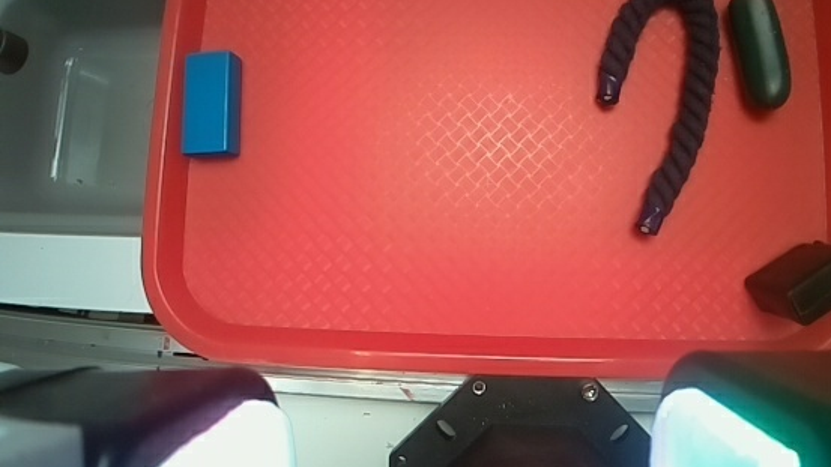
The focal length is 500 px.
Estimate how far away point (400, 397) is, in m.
0.283
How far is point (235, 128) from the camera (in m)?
0.293
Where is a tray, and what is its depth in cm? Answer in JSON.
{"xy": [451, 305], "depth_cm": 28.3}
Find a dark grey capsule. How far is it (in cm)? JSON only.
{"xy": [759, 44], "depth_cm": 27.6}
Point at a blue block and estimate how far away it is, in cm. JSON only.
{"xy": [211, 101], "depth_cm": 28.6}
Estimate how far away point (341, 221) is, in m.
0.289
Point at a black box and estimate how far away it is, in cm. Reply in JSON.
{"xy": [807, 283], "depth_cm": 23.5}
